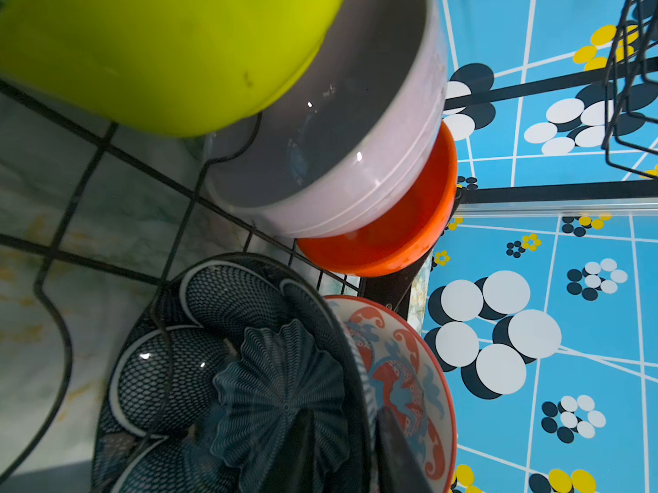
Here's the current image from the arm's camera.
Input: If we cropped this photo down to only its right half, would the part of the lime-green bowl at pixel x=169, y=55 still be in it?
a) no
b) yes
Output: a) no
Input: To set a cup down as far from the lime-green bowl at pixel x=169, y=55 as possible, which side of the image should it go on, left or right?
a) left
b) right
Output: b) right
